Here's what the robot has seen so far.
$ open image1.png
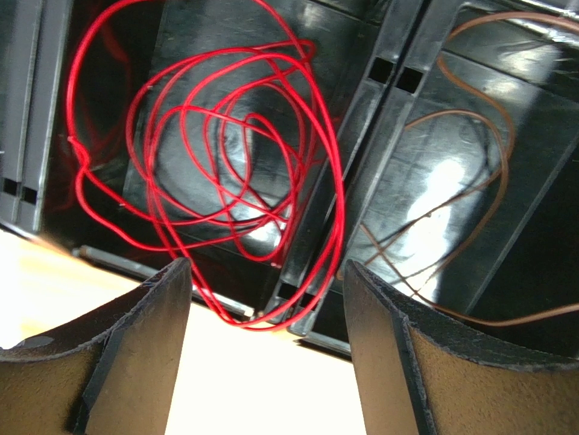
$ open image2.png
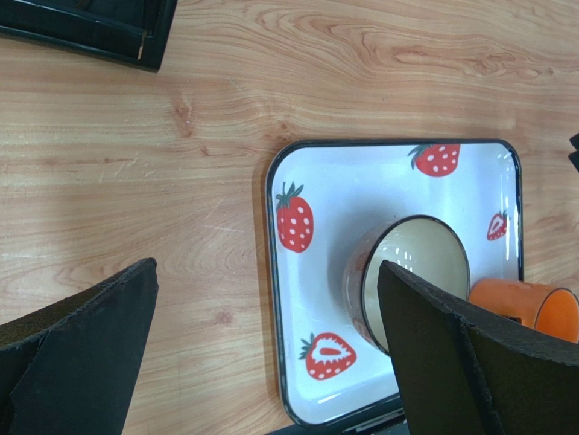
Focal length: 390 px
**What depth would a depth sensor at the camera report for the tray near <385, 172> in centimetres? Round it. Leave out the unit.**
41

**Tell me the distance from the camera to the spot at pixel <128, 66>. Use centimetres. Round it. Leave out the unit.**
29

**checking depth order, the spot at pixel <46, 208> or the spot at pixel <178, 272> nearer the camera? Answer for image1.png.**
spot at pixel <178, 272>

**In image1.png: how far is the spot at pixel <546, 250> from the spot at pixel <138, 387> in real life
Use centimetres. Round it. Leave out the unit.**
22

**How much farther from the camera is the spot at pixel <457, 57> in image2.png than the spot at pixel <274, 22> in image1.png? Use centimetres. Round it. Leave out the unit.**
27

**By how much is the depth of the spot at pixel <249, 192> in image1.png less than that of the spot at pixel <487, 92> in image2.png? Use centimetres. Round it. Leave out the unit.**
27

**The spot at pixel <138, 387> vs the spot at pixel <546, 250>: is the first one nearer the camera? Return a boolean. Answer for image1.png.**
true

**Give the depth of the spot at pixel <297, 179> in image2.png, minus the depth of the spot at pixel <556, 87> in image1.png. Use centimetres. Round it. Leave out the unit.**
16

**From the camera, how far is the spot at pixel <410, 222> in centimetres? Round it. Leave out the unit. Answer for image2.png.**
35

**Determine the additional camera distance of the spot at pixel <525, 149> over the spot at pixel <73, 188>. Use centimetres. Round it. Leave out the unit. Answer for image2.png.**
26

